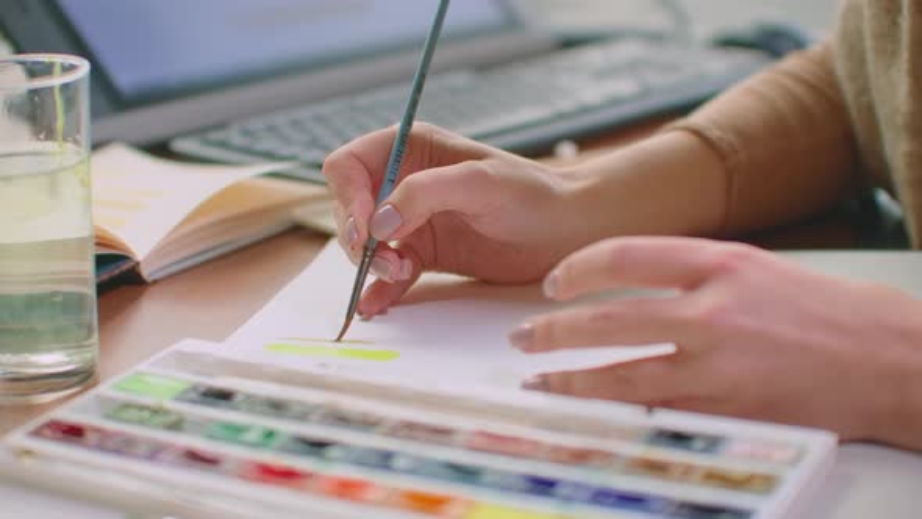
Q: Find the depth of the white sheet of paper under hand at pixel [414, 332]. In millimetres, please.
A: 847mm
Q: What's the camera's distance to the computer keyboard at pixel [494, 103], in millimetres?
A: 1148mm
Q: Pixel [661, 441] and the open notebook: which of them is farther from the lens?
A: the open notebook
